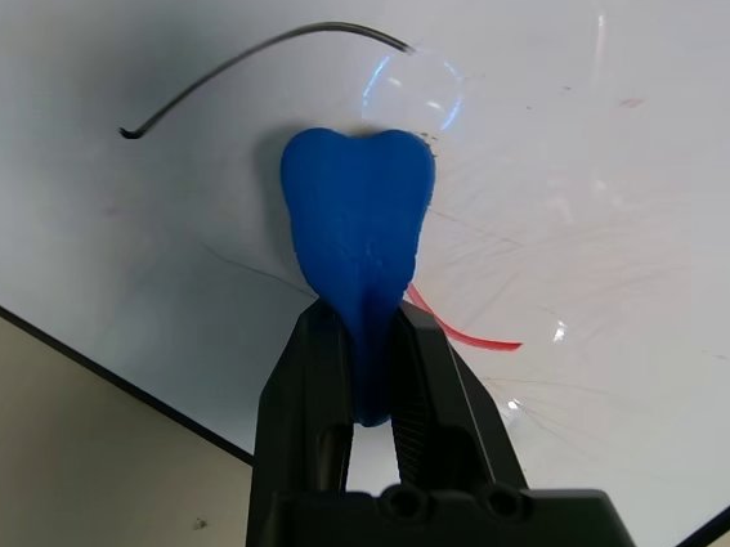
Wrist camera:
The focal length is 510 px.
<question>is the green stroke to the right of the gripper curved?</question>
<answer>The stroke to the right of the gripper is red, not green, and it is curved.</answer>
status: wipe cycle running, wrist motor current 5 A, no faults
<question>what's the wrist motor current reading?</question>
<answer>5 A</answer>
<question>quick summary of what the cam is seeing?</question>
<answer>A black gripper holds a blue, rounded, two-lobed object over a glossy white surface with a dark curved stroke and a short red stroke on it.</answer>
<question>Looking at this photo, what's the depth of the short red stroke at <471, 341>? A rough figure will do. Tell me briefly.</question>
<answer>Around 15 cm.</answer>
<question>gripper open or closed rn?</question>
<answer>It's closed on the blue object.</answer>
